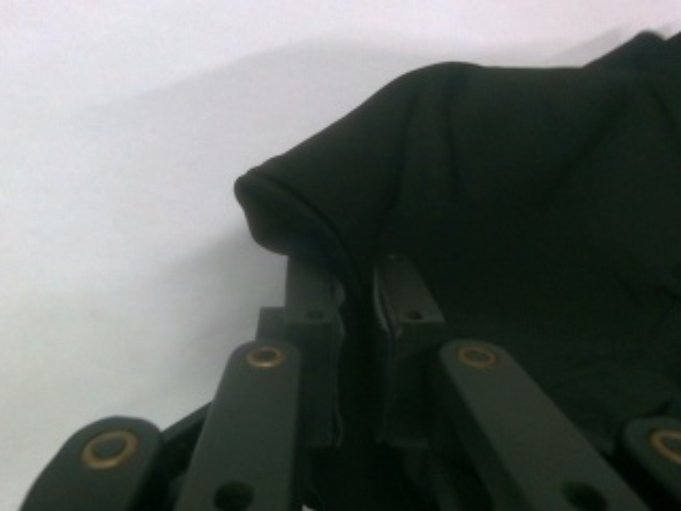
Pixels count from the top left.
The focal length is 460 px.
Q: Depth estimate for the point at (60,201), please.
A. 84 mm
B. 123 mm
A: B. 123 mm
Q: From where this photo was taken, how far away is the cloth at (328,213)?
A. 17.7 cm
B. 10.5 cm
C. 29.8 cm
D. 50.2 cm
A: B. 10.5 cm
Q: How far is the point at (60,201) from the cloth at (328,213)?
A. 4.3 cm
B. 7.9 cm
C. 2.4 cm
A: B. 7.9 cm
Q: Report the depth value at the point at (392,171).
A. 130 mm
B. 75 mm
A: A. 130 mm
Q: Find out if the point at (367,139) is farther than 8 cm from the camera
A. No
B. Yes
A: B. Yes
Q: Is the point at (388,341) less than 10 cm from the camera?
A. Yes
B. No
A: A. Yes
